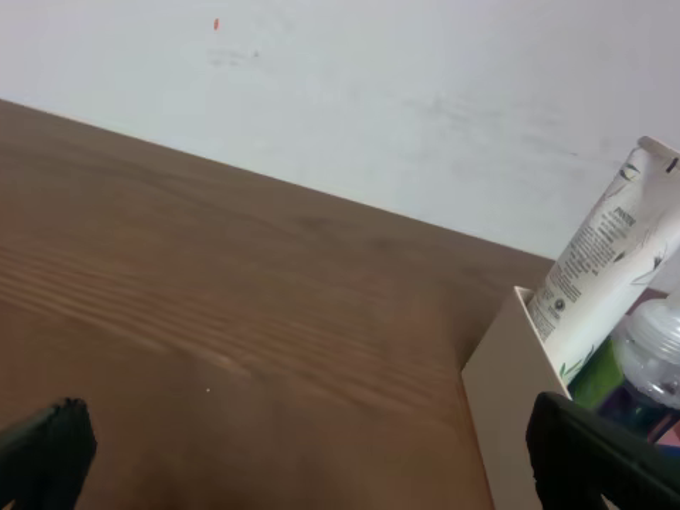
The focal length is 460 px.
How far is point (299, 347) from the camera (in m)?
0.36
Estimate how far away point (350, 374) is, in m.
0.35
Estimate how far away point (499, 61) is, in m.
0.50
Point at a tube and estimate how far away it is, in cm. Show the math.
Position in the image: (662, 191)
Endpoints: (581, 227), (649, 282)
Apparent size = sqrt((649 - 581)^2 + (282 - 227)^2) = 87 px
Real size: about 4.8 cm
Distance from the camera = focal length * real size / apparent size = 460 * 4.8 / 87 = 25.4 cm
